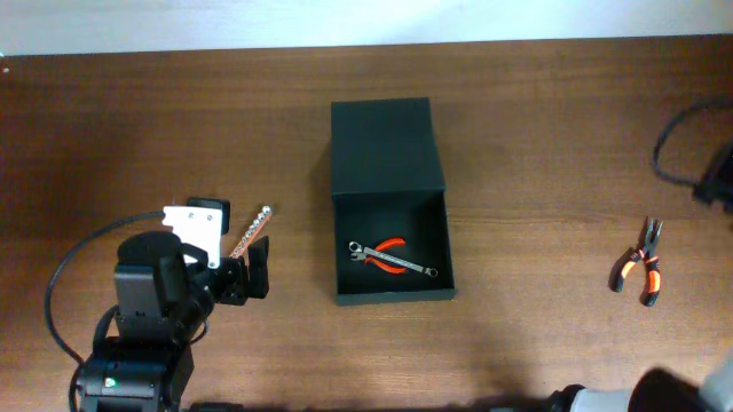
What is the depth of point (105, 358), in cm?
45.7
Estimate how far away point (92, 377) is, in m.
0.448
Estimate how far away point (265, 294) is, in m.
0.633
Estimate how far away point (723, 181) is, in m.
0.539
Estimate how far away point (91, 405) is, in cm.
44.2
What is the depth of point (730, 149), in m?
0.541
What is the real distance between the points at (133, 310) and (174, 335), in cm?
4.5
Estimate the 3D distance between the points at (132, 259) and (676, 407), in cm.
47.7
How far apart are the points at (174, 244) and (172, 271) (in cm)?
2.6
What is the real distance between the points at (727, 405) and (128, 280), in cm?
49.2
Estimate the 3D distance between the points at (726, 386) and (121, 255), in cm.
51.1
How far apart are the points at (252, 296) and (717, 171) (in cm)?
53.2
